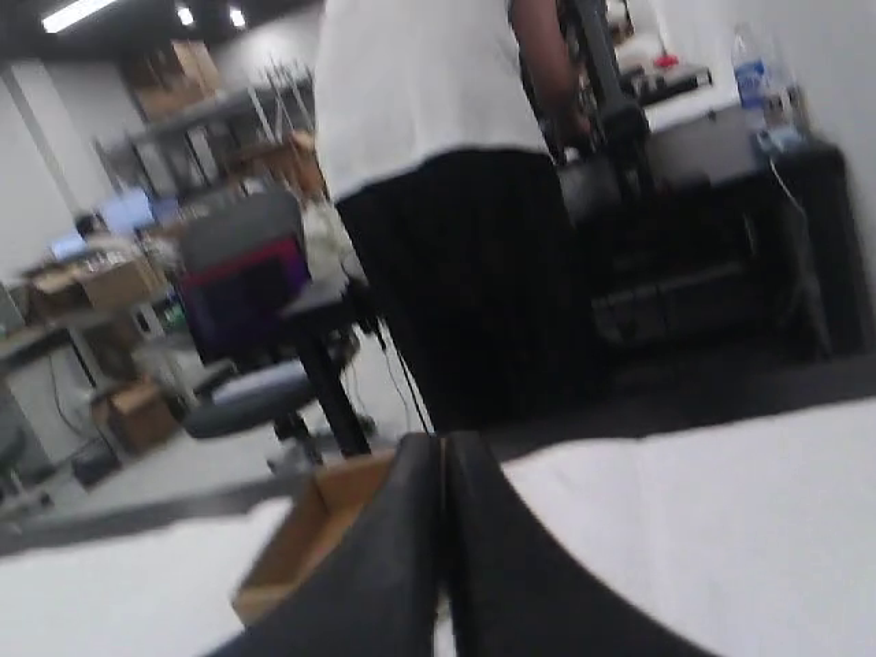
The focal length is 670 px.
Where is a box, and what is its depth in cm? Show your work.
Position in the image: (338, 492)
Opposite edges: (243, 620), (363, 458)
Size in pixels = √((363 - 243)² + (620 - 458)²) = 202 px
True size ≈ 17.0 cm
Depth = focal length · true size / size in pixels = 670 · 17.0 / 202 = 56.4 cm
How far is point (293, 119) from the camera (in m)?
5.082
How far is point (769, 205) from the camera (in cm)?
131.8
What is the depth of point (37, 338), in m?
3.480
